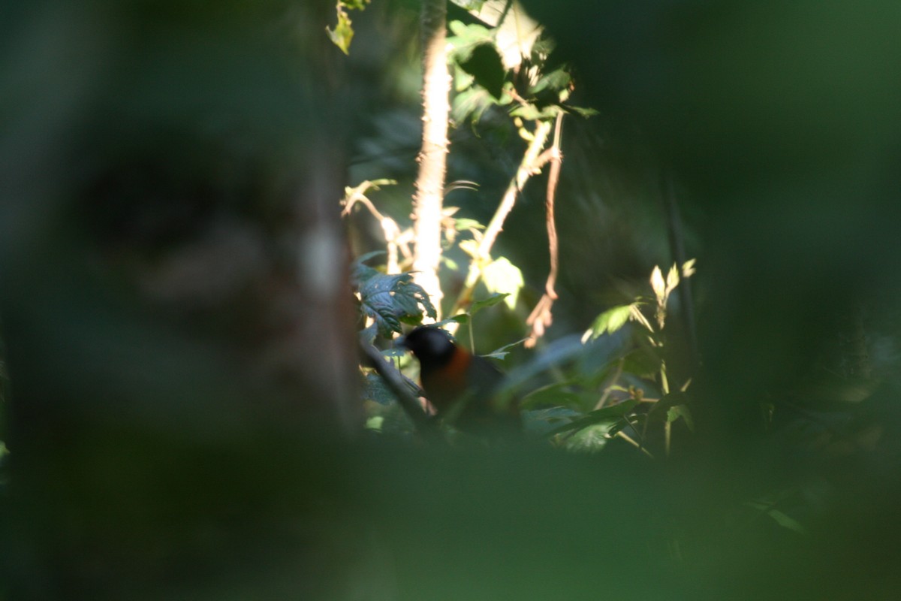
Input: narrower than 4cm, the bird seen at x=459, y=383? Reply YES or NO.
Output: NO.
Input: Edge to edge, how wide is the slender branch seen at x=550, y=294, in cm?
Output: Best guess: 0.8cm.
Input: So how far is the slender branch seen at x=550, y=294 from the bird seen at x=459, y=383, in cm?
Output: Around 11.5cm.
